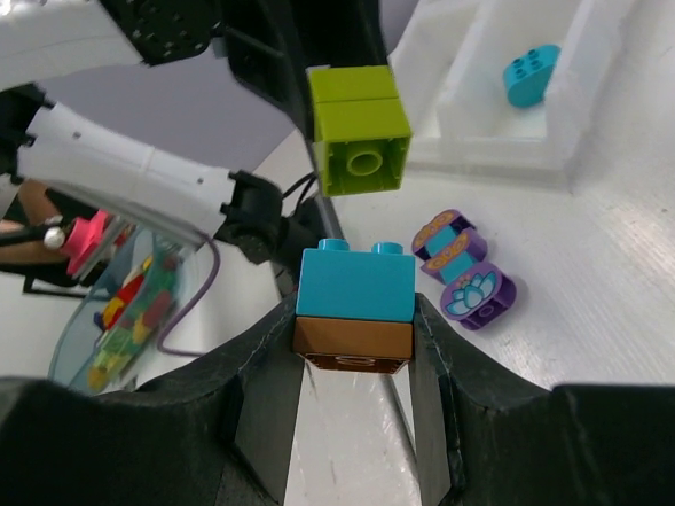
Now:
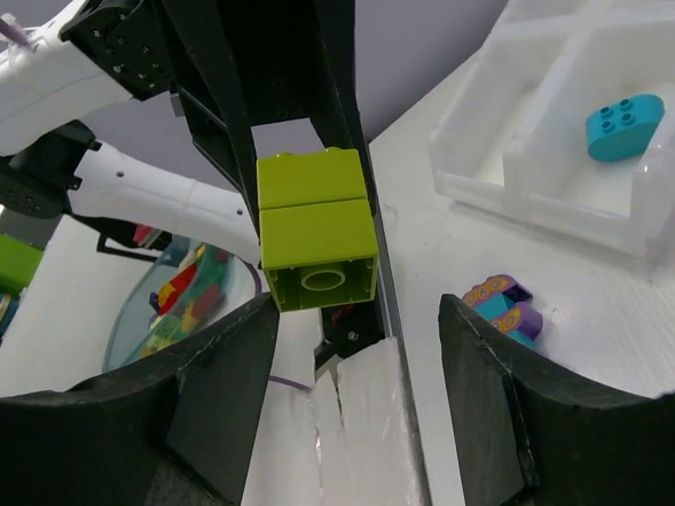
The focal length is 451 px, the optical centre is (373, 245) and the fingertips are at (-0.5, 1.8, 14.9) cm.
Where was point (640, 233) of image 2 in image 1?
[557, 151]
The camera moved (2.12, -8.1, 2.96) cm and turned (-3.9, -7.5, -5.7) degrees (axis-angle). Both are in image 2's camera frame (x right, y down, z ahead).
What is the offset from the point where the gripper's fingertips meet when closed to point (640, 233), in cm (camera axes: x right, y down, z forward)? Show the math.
Match in image 1: (557, 151)
Lens distortion: small
Without the rotation = (557, 151) rotated by (3.9, 7.5, 5.7) degrees = (645, 134)
Shift in y = 134 - 233 = -99 px
Pixels from centre = 134 - 245 = -111 px
Depth = (focal length * move down - pixels from centre * move ahead) / shift = (451 * (-8.1) - (-111) * 2.96) / (-99) = (-3653.1 - (-328.56)) / (-99) = -3324.54 / (-99) = 33.6 cm
Right of the camera: about 20.2 cm
Down from the camera: about -0.9 cm
Offset = (right, down, depth) - fingertips = (20.2, -0.9, 33.6) - (-0.5, 1.8, 14.9) = (20.7, -2.7, 18.7) cm
If I closed now, would that point be between the fingertips? no
